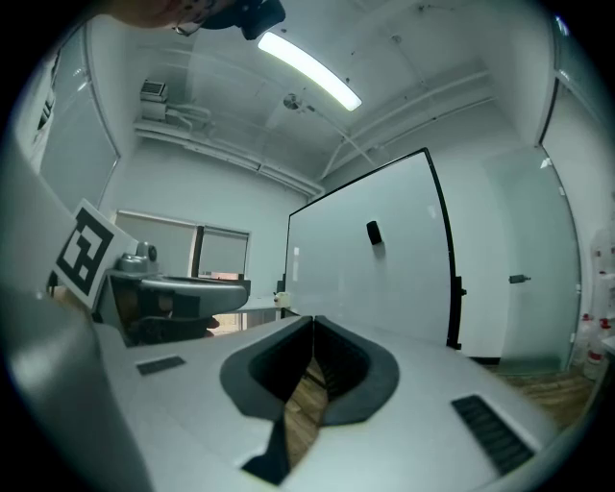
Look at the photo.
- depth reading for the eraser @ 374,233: 0.63 m
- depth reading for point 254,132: 2.08 m
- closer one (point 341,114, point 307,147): point 341,114
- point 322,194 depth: 2.85 m
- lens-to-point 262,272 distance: 2.40 m
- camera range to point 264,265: 2.43 m
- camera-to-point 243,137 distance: 2.13 m
